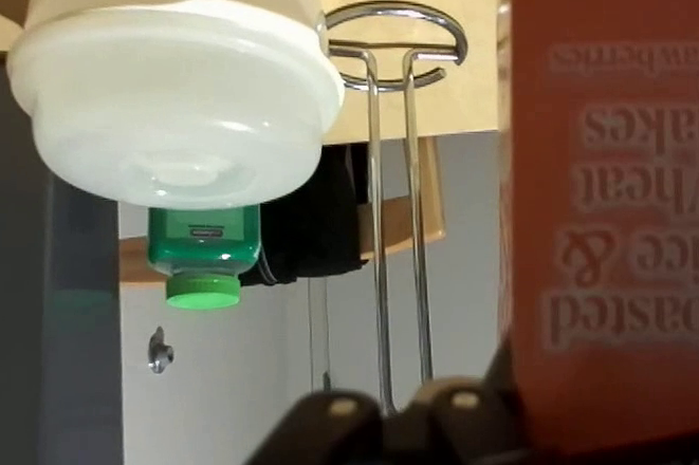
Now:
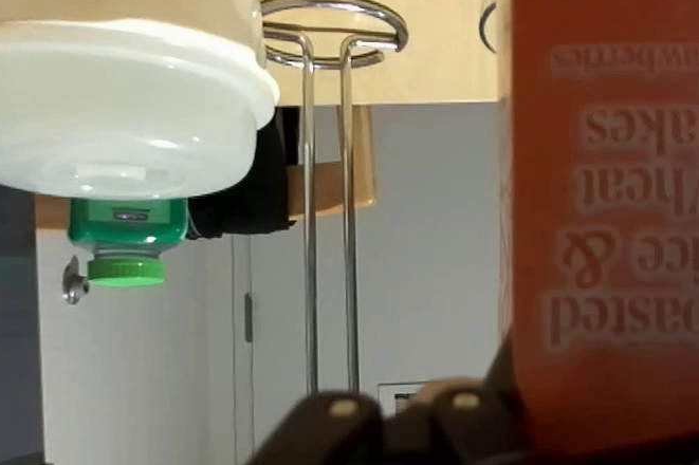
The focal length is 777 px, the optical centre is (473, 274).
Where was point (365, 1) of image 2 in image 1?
[424, 7]
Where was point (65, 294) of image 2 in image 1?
[150, 363]
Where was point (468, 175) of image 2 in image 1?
hidden
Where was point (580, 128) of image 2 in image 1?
moved
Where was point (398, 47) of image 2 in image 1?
[458, 58]
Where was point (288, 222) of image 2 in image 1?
[359, 261]
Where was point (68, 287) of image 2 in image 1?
[153, 357]
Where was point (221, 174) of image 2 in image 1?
[290, 171]
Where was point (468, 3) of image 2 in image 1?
hidden
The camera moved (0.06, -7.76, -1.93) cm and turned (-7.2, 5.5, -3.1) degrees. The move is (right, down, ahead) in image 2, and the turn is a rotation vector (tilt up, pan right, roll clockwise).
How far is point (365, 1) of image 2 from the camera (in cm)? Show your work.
Same point in image 1: (424, 7)
Lens distortion: small
Without the rotation = (424, 7) rotated by (7.2, -5.5, 3.1) degrees = (362, -116)
Disparity in y = -116 − 1 = -117 px
Pixels from centre = -116 − 274 = -390 px
Depth = (focal length × move down − pixels from centre × move ahead) / disparity = (777 × (-7.76) − (-390) × (-1.93)) / (-117) = (-6029.52 − 752.7) / (-117) = -6782.22 / (-117) = 58.0 cm
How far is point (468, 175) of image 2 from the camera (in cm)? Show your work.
Same point in image 1: hidden, so can't triangulate
Estimated depth ≈ 224.1 cm
